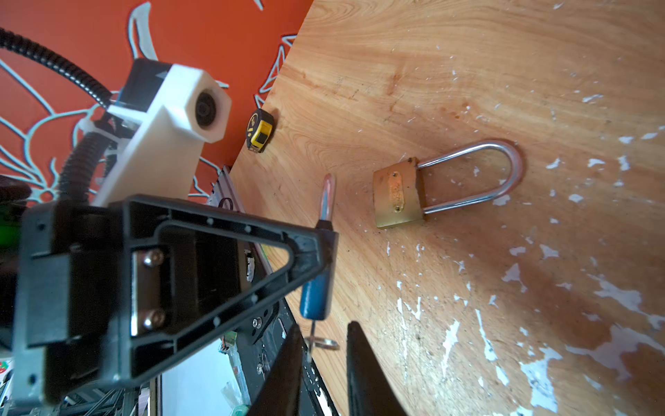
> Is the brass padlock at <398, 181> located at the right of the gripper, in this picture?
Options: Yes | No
Yes
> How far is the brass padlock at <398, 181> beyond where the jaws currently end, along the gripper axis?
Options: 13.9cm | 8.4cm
13.9cm
